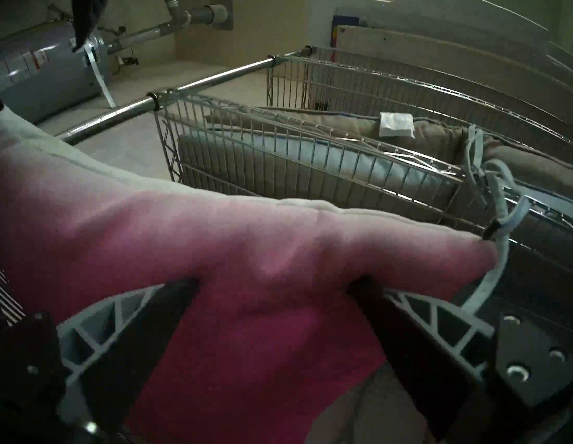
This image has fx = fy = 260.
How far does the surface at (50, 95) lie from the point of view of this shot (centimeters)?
~135.4 cm

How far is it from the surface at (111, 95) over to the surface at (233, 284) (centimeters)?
~239.9 cm

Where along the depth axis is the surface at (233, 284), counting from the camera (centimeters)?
~11.4 cm

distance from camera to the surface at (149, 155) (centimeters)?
~127.2 cm

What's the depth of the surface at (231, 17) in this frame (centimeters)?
~204.8 cm

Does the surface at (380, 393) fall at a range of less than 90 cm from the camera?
yes

